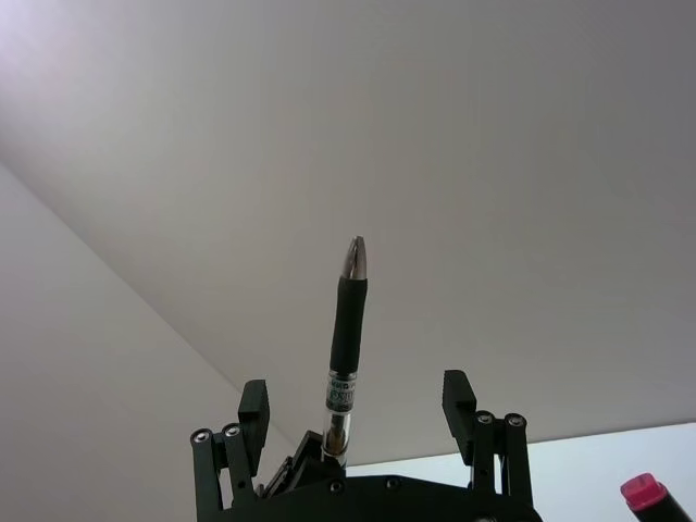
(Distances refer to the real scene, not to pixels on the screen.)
Going straight from the point at (109,20) to the point at (464,72) covers 34.0 cm.
Measured from the camera, the point at (477,186) is 30.2 cm away.
Of the point at (213,84) and the point at (464,72), the camera is closer to the point at (464,72).
From where the picture was taken, the point at (486,340) is about 38.9 cm away.
Between the point at (511,357) and the point at (661,110), the one lying at greater depth is the point at (511,357).
From the point at (477,186) to the point at (511,357) it is 17.1 cm.
Measured from the camera, the point at (109,20) is 39.5 cm away.
distance from the point at (661,110) to the point at (213,84) is roughly 33.0 cm
